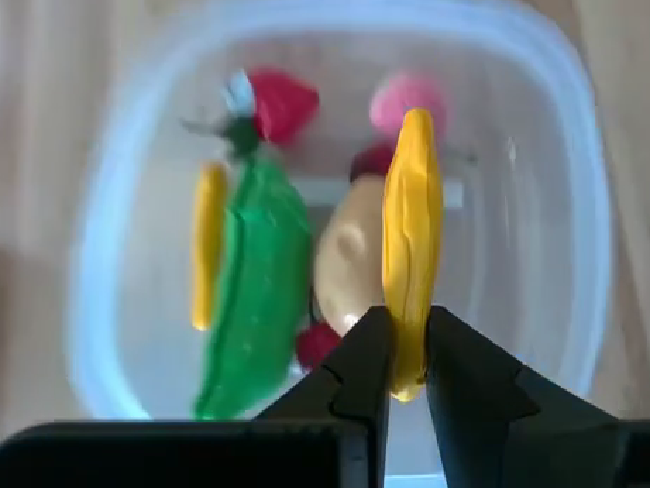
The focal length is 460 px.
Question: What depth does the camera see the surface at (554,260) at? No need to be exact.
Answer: 18 centimetres

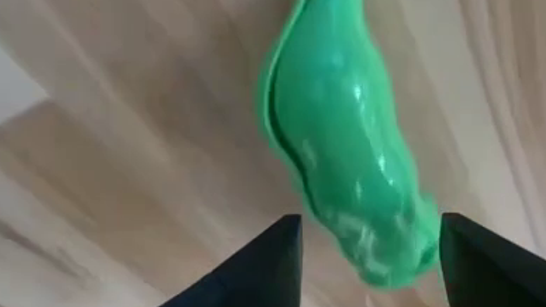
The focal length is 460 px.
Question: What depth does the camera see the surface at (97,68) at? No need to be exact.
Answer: 12 centimetres

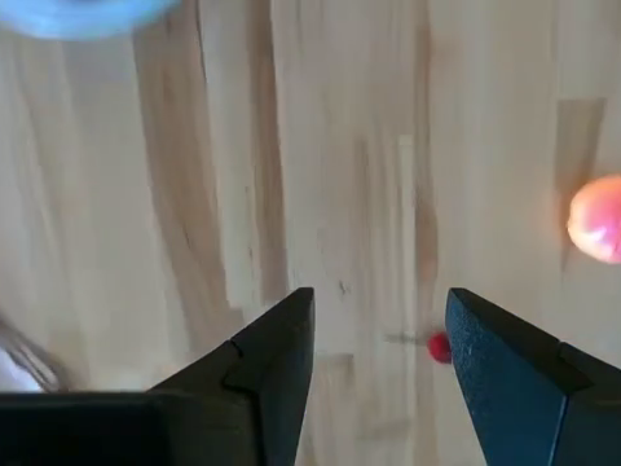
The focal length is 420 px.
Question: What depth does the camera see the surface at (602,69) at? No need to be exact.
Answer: 25 centimetres

